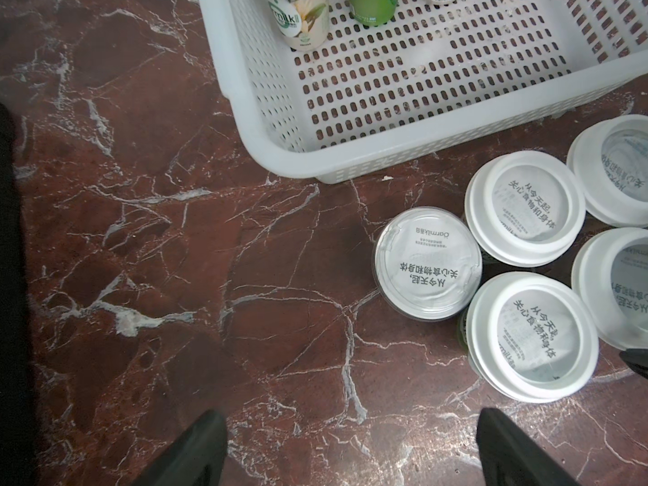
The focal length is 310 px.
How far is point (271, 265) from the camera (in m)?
0.26
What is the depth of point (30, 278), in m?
0.26
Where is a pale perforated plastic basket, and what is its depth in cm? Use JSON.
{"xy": [473, 66], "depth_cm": 29.9}
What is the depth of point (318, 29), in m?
0.28
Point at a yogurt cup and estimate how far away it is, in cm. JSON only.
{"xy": [425, 255], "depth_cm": 20.8}
